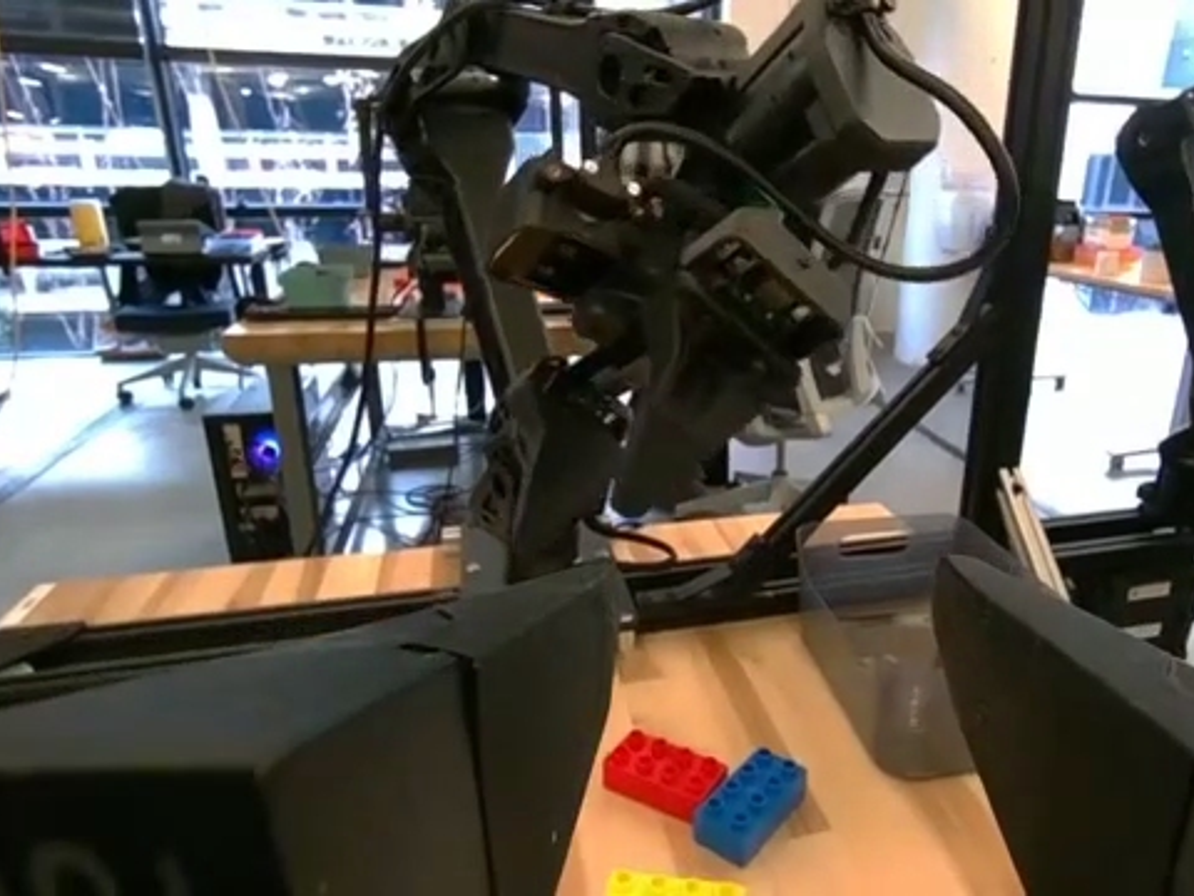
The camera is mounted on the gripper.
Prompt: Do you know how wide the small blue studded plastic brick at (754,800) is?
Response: About 3.4 centimetres

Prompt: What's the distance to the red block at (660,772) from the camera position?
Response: About 44.4 centimetres

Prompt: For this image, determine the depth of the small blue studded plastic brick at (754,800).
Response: About 42.6 centimetres

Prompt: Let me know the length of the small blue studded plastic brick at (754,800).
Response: About 6.7 centimetres

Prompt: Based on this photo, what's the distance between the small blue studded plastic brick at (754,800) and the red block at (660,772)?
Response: About 5.5 centimetres

